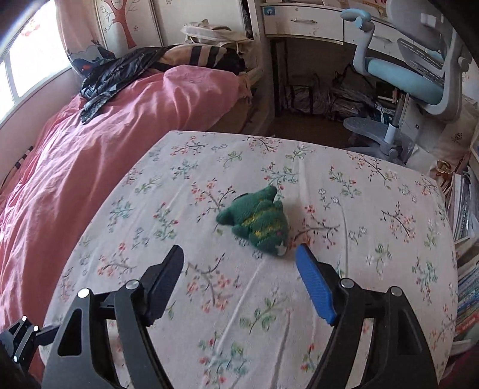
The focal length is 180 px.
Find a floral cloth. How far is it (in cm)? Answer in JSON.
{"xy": [240, 323], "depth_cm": 12.4}
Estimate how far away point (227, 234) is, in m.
0.178
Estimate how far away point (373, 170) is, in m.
0.201
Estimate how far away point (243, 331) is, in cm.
11.9
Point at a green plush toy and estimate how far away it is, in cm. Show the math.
Pixel: (257, 219)
Edges: (243, 194), (261, 251)
Apparent size = √((261 − 243)² + (251 − 194)²) = 60 px
Physical size ≈ 5.5 cm
Distance from the camera = focal length × physical size / apparent size = 180 × 5.5 / 60 = 16.5 cm
